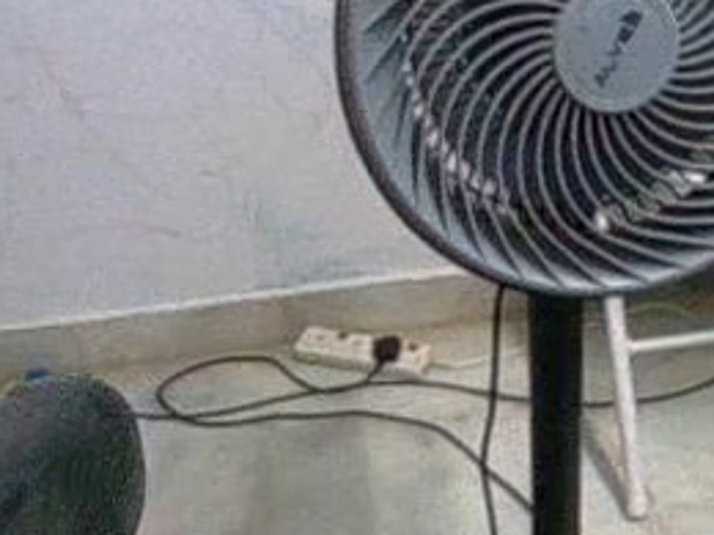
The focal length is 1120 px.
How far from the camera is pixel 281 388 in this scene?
1.390 meters

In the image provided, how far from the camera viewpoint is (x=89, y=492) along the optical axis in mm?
89

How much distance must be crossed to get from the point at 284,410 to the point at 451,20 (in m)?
0.880

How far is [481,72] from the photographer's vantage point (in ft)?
1.781

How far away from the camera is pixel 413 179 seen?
553 millimetres

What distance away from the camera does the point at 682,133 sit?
0.555 metres

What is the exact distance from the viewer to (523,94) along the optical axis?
1.779 ft

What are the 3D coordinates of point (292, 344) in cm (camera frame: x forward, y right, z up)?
(145.8, -8.4, -10.2)

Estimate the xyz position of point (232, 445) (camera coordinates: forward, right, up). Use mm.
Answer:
(1309, -147, -211)

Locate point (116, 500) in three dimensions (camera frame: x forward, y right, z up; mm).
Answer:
(96, -21, -20)

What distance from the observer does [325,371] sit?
140.9 centimetres

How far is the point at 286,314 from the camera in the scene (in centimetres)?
144.7

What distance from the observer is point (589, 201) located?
56.2 centimetres
